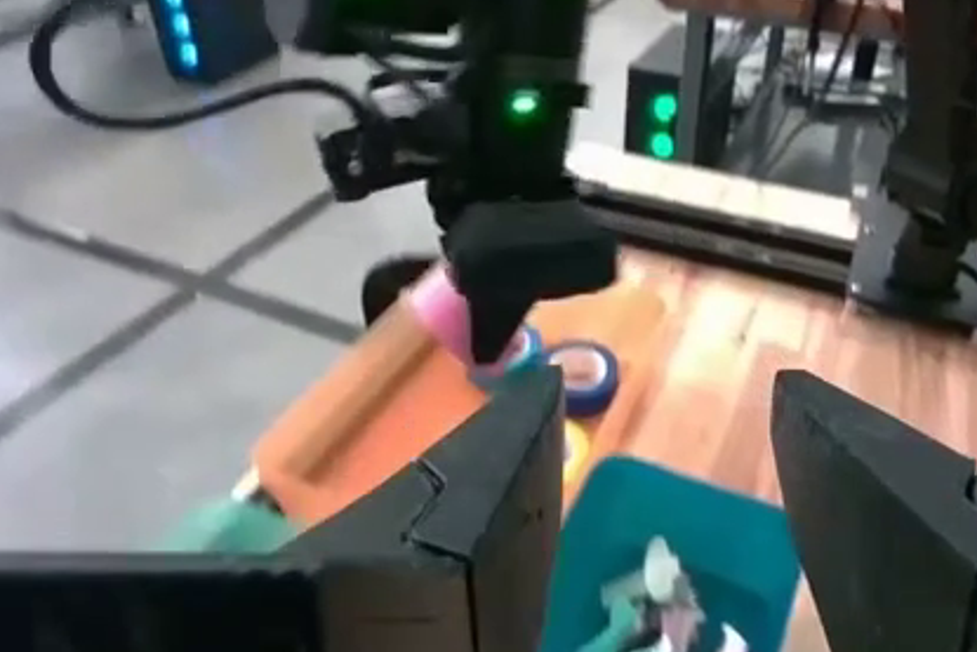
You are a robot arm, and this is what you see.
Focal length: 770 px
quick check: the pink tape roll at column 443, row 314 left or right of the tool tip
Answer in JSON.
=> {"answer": "left"}
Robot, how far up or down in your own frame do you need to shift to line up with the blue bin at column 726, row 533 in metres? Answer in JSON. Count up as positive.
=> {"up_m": -0.233}
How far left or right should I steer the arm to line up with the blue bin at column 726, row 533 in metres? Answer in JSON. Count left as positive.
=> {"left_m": -0.061}
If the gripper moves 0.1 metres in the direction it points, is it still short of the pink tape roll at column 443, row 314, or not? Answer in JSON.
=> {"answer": true}
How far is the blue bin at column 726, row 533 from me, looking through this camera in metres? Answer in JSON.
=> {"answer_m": 0.445}
